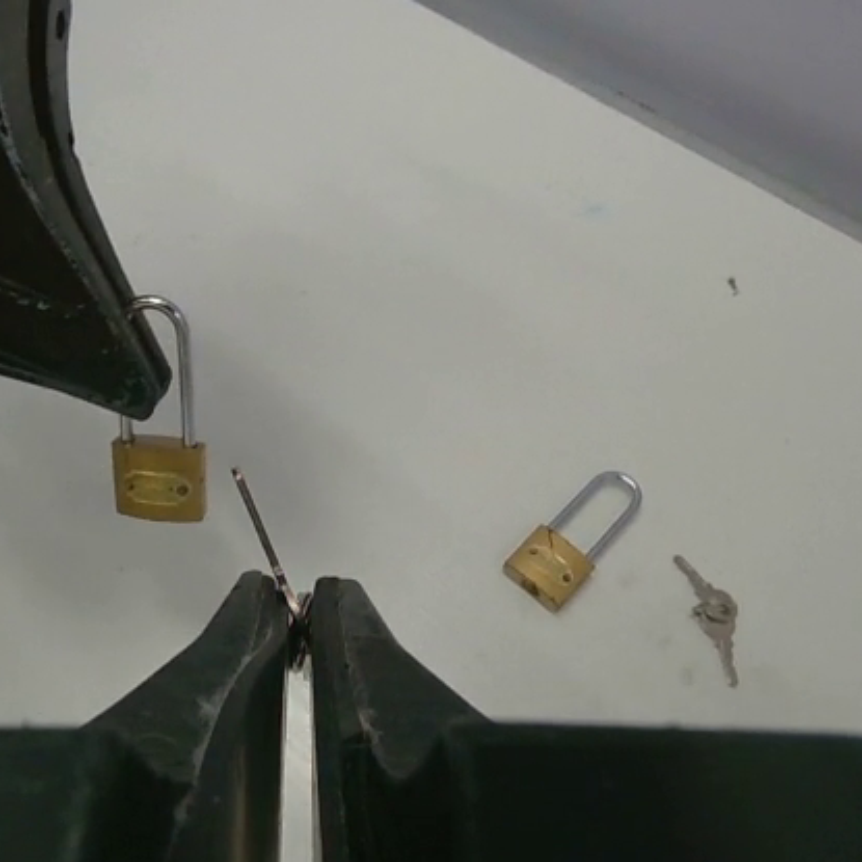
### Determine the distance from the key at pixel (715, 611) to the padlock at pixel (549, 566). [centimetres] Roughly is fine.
7 centimetres.

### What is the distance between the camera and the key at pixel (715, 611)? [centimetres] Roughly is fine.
35 centimetres.

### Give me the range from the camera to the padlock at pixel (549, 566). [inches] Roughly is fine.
14 inches.

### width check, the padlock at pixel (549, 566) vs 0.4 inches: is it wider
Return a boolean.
True

